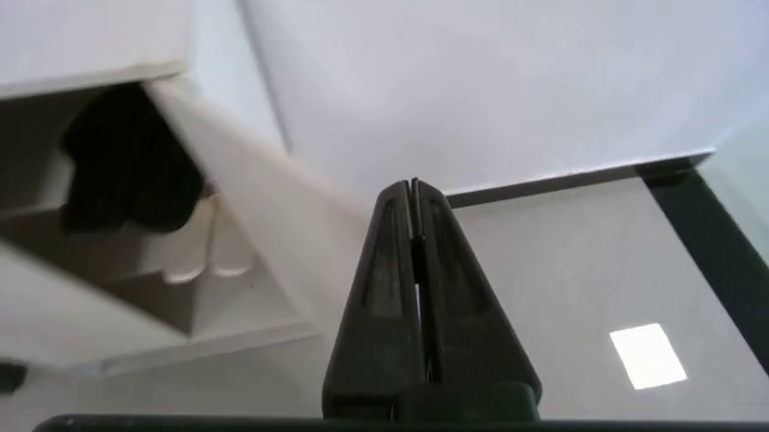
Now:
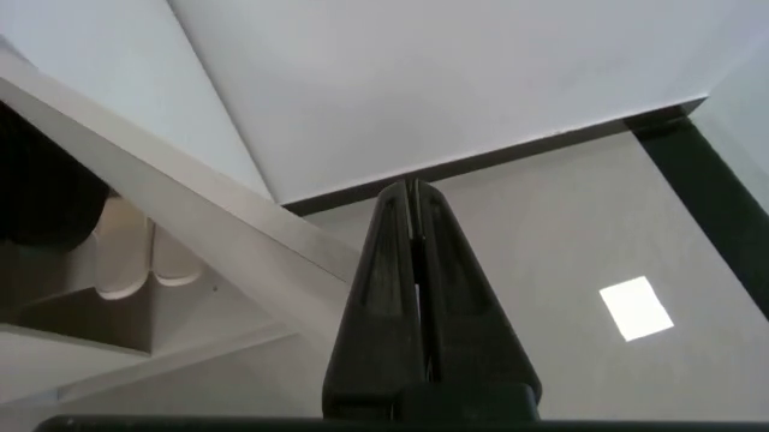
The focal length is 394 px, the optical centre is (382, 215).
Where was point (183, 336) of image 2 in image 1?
[221, 325]
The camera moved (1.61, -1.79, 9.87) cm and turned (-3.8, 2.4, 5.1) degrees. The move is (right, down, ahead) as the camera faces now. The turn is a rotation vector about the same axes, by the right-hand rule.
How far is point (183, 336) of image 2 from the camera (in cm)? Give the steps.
Same point in image 1: (221, 325)
Lens distortion: small
With the camera's turn undone = (221, 325) rotated by (3.8, -2.4, -5.1) degrees = (214, 314)
Shift in x = 214 - 183 = 31 px
Pixels from centre = 214 - 382 = -168 px
Depth = (focal length · move right - pixels from centre · move ahead) / shift = (394 · 1.61 - (-168) · 9.87) / 31 = (634.34 - (-1658.16)) / 31 = 2292.5 / 31 = 74.0 cm
